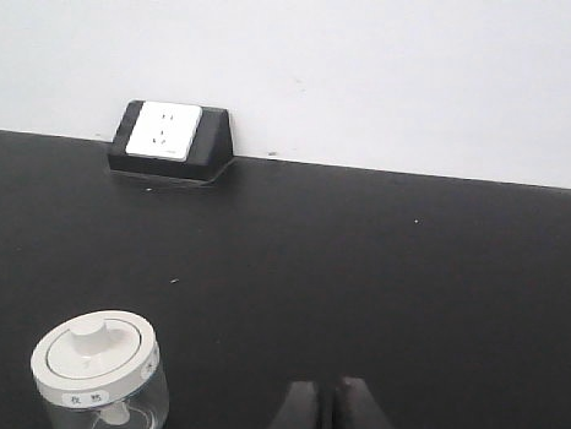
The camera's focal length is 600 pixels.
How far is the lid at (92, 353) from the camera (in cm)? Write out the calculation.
True size ≈ 6.3 cm
Endpoints: (83, 315), (106, 404)
Size in the image = √((106 − 83)² + (404 − 315)²) = 92 px
Depth = focal length × true size / size in the image = 600 × 6.3 / 92 = 41.1 cm
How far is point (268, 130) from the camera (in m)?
0.858
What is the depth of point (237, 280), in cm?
62.8
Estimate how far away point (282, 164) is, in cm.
86.2
